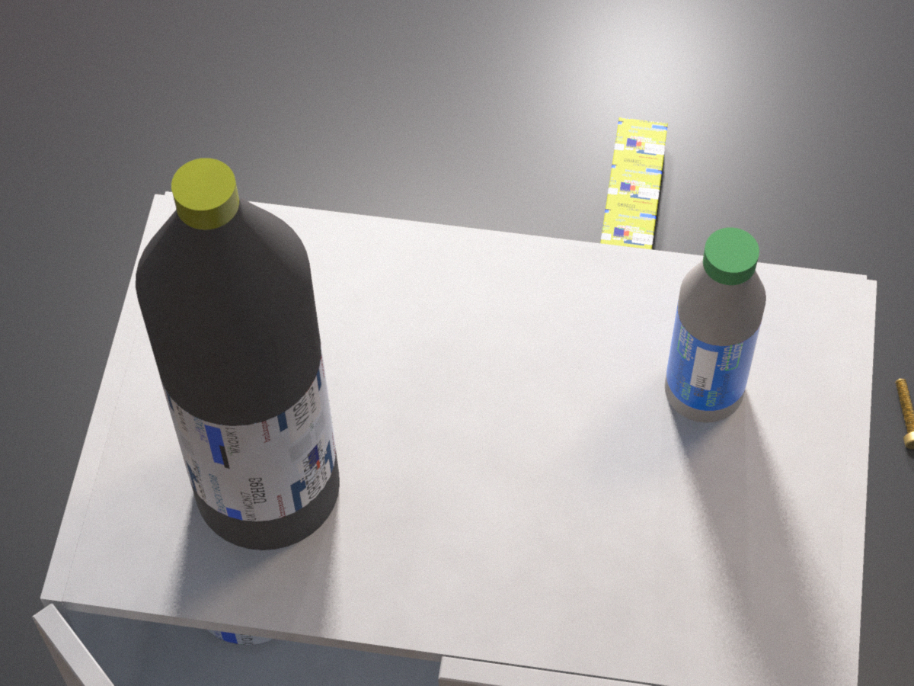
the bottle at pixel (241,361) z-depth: 0.95 m
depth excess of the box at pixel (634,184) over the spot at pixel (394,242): 0.55 m
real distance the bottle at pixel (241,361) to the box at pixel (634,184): 0.91 m
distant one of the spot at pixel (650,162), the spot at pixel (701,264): the spot at pixel (650,162)
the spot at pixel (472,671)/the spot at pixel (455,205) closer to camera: the spot at pixel (472,671)
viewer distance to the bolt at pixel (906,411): 1.71 m
